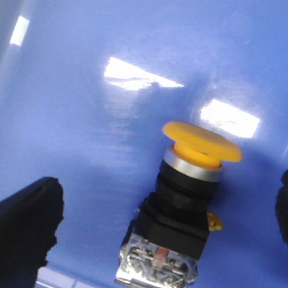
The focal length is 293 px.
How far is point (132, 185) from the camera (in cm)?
15.8
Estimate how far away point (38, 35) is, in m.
0.15
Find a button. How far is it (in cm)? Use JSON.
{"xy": [183, 198], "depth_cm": 12.8}
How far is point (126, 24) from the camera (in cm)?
14.9
